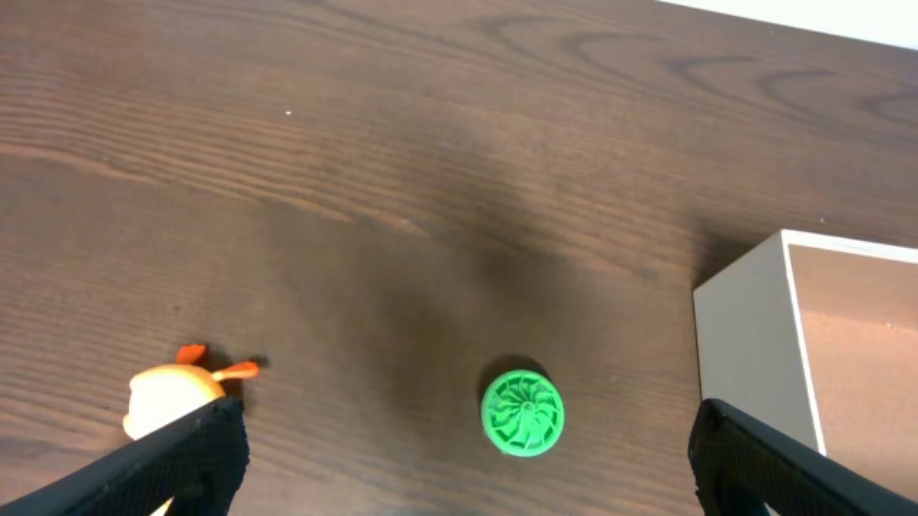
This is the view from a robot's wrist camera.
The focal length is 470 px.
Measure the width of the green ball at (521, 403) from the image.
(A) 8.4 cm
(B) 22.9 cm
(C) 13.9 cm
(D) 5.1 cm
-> D
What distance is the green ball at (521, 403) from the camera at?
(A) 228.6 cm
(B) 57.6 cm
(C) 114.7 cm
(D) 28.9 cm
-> D
